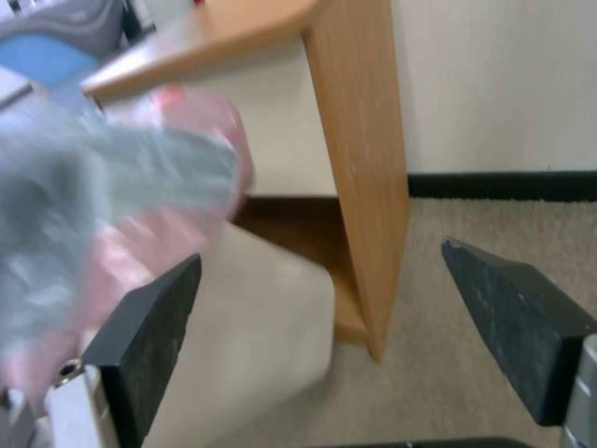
The point at (375, 343) from the point at (459, 64), distance in inches?
Answer: About 16.9 in.
i need the depth for the point at (497, 242)
(Unit: inches)
Answer: About 24.4 in.
Distance of the point at (542, 53) from the lens in inches?
Answer: About 20.7 in.
Give me the range from the camera to the point at (459, 64). (Unit: inches)
Answer: About 22.9 in.
So how far away from us is the point at (209, 50) in this picture in inches?
Answer: About 12.7 in.
Camera-to-point at (375, 343) range in inches?
Answer: About 20.8 in.
how much further back is the point at (423, 218) compared to the point at (487, 45)
(Unit: inches)
Answer: About 6.9 in.
Could you tell me how far apart the point at (487, 45) and the point at (423, 218) really are in inches?
Answer: About 11.6 in.
